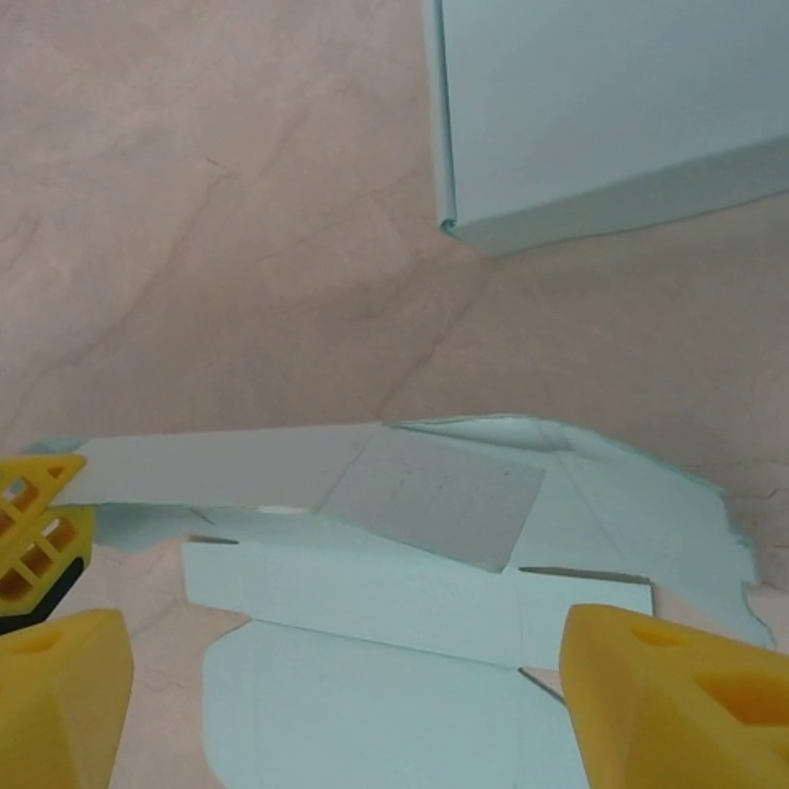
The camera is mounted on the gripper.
**To move the teal box at (590, 115) away from the middle of the image, do I slide it left or right?
A: right B: left**
A

**If this photo were flipped left to right, which half would the part of the teal box at (590, 115) appear in, right or left?
A: right B: left**
B

